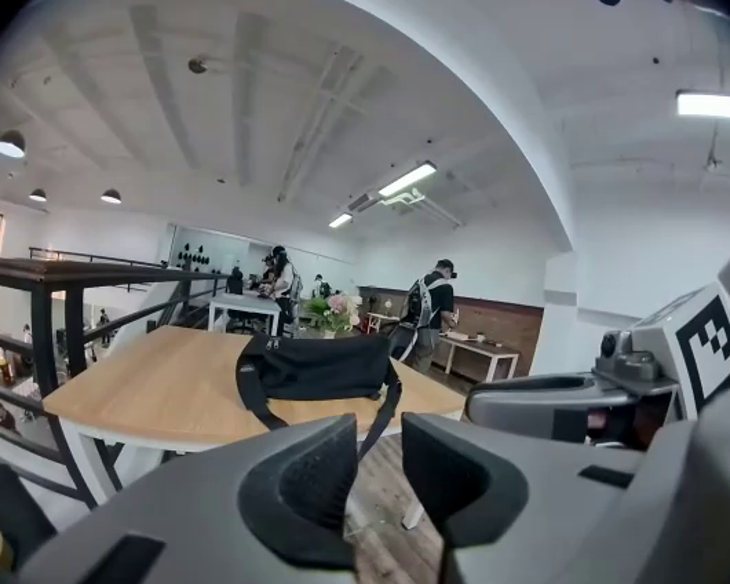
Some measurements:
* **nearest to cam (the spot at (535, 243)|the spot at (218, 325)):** The spot at (535, 243)
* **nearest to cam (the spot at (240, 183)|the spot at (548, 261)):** The spot at (548, 261)
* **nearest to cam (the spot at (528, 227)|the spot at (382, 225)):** The spot at (528, 227)
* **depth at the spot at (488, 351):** 7 feet
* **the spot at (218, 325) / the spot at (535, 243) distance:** 16 feet
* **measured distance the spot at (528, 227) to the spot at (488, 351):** 6 feet
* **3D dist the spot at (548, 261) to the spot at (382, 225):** 15 feet
